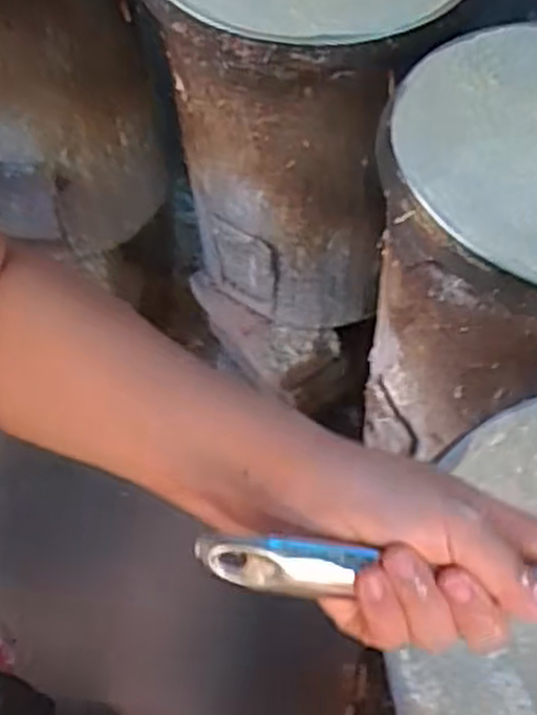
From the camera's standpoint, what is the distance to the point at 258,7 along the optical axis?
2.783 feet

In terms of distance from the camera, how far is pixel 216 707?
125.3cm

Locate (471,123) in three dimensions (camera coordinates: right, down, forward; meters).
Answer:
(0.188, -0.215, 0.735)

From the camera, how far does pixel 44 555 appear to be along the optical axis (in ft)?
4.18

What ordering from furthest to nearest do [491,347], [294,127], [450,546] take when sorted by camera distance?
[294,127]
[491,347]
[450,546]

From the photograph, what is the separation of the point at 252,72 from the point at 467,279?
1.130 feet

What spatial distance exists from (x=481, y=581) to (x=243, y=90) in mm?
708

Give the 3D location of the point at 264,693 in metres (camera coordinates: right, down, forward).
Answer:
(-0.002, 0.511, 1.241)

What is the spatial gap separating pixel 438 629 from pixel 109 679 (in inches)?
42.66

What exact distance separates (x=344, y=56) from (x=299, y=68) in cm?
4.9

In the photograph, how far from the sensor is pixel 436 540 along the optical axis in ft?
1.02

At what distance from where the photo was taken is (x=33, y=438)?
0.38 m

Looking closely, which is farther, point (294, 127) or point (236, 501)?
point (294, 127)

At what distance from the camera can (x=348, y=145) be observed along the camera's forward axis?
941 millimetres

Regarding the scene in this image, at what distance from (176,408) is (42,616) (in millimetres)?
1045

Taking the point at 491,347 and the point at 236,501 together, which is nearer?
the point at 236,501

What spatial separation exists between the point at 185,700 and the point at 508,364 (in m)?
0.82

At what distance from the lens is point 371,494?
1.037 ft

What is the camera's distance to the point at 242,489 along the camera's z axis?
1.096ft

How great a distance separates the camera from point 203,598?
4.100ft

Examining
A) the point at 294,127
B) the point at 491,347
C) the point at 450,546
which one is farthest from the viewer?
the point at 294,127

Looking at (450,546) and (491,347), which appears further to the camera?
(491,347)

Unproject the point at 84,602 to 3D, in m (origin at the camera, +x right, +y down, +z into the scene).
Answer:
(-0.276, 0.374, 1.276)
